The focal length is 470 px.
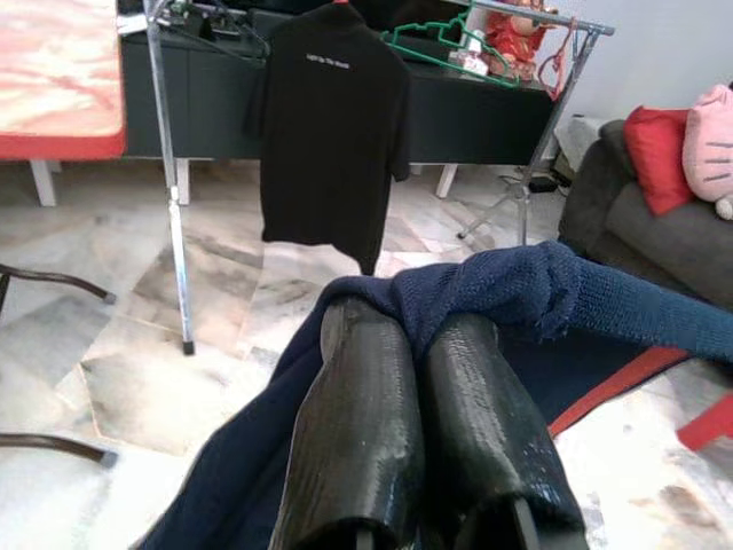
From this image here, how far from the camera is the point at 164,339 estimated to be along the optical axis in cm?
107.6

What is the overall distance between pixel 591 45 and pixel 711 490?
45.94 inches

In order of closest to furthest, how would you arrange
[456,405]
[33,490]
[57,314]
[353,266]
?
[456,405] → [33,490] → [57,314] → [353,266]

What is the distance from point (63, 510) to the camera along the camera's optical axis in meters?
0.759

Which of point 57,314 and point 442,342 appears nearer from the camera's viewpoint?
point 442,342

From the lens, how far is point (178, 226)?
1024 millimetres

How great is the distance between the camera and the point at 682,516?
1.002m

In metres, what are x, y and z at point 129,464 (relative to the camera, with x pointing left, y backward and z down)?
(0.437, -0.836, 0.348)

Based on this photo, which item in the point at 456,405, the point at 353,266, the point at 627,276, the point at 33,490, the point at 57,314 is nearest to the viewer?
the point at 456,405

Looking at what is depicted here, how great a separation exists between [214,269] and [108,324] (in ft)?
1.059

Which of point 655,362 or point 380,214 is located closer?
point 655,362

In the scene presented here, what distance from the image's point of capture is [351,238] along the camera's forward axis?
123.3 cm

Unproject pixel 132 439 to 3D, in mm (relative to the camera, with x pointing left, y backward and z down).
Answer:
(452, -874, 315)

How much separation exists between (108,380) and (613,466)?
1.133 m

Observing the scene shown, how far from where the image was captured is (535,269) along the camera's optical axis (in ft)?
0.274

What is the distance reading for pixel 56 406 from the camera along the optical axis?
35.12 inches

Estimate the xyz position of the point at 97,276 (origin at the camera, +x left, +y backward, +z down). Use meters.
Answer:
(0.702, -1.188, 0.009)

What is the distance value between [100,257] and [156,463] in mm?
657

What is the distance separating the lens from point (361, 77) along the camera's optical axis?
0.997 m

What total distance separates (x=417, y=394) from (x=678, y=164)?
1.714 meters

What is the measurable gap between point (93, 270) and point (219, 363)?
455mm

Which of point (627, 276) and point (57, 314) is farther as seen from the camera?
point (57, 314)

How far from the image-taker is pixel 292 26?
0.990 metres
